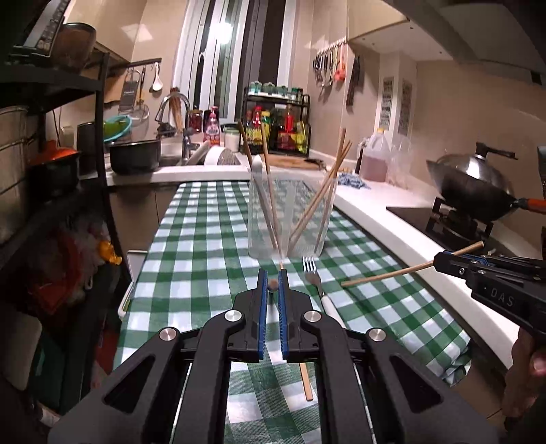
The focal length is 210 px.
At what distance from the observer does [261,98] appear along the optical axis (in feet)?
3.53

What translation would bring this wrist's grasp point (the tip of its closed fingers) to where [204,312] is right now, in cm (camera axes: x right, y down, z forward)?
(-9.1, 8.4, 11.7)

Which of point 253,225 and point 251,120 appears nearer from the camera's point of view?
point 253,225

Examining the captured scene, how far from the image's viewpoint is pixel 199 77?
110.0cm

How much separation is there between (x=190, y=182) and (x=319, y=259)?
58.6 cm

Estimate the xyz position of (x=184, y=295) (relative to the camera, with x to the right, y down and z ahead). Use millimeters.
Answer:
(-127, 105, 267)

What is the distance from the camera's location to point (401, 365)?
50 millimetres

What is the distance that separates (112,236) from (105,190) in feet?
0.67

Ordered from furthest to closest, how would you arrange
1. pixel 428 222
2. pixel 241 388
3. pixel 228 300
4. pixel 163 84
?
pixel 163 84, pixel 428 222, pixel 228 300, pixel 241 388

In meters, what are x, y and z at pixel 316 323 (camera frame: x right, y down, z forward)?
(0.017, 0.040, 0.075)

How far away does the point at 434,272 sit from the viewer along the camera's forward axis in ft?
0.94

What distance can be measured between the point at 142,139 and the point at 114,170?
2.079ft

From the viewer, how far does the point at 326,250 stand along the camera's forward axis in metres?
0.42

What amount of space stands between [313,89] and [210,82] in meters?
0.68

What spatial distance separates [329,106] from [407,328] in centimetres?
108.3

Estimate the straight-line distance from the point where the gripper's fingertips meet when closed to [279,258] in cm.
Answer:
24.9

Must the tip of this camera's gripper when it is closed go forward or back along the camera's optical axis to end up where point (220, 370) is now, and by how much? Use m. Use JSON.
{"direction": "back", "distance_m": 0.079}

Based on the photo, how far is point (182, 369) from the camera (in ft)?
0.20

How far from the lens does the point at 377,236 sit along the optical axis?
0.44m

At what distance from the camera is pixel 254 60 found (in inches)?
44.05

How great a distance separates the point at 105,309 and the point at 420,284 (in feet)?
3.16

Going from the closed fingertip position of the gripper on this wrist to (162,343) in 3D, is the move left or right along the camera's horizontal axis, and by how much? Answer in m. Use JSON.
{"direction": "left", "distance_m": 0.039}

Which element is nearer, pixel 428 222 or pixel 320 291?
pixel 320 291

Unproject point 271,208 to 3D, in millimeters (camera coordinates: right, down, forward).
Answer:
(-3, -23, 337)

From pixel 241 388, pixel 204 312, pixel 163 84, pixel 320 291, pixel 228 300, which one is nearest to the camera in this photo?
pixel 241 388

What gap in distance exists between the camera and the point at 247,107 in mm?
1117

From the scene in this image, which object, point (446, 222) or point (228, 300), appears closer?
point (228, 300)
